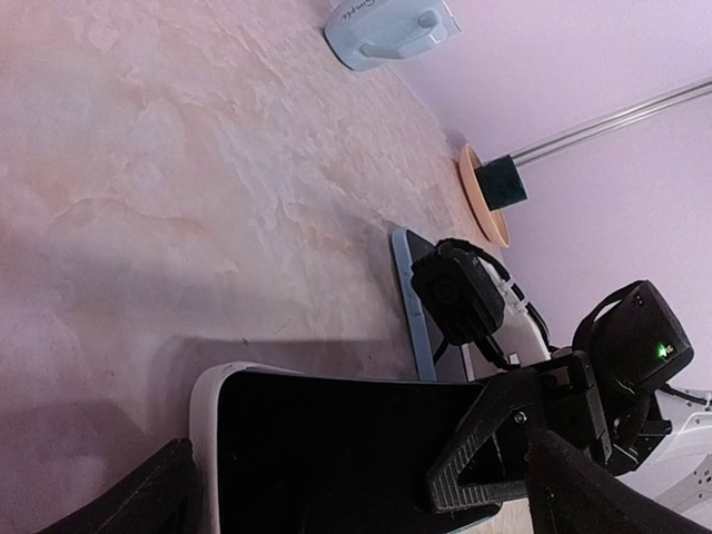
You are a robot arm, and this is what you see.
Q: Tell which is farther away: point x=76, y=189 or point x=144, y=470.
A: point x=76, y=189
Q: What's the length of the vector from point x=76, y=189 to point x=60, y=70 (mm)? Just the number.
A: 49
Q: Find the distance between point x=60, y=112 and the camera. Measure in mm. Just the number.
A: 98
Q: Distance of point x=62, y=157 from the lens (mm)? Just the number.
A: 97
